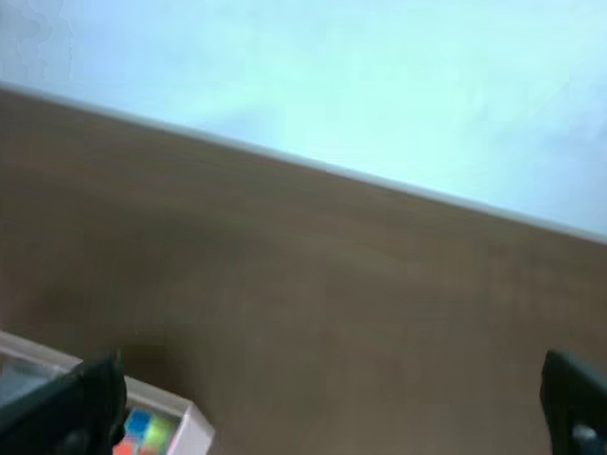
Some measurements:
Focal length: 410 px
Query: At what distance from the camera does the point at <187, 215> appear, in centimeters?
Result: around 54.5cm
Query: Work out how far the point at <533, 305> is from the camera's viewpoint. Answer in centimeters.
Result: around 47.0cm
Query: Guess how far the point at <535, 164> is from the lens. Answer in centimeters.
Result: around 49.0cm
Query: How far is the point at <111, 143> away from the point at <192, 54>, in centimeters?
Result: around 19.6cm
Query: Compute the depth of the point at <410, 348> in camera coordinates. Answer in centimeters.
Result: around 43.6cm
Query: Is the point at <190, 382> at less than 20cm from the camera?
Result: nope
